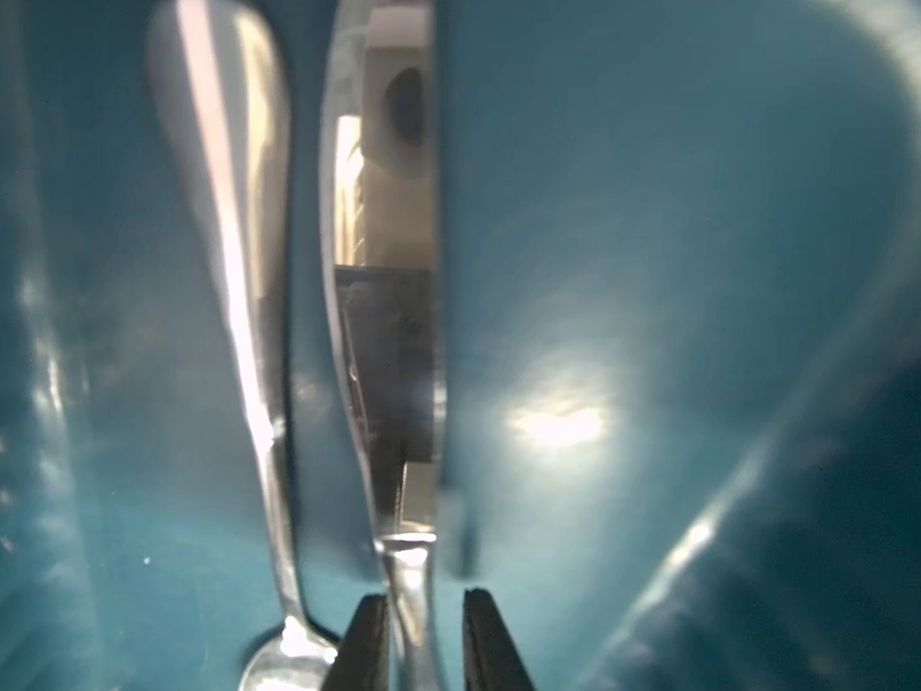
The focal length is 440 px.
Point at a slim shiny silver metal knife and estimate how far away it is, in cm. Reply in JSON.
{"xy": [380, 195], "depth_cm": 6.3}
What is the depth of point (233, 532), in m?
0.100
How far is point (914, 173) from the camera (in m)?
0.062
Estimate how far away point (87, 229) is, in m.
0.068
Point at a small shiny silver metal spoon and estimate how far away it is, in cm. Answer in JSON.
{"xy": [218, 83], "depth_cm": 5.7}
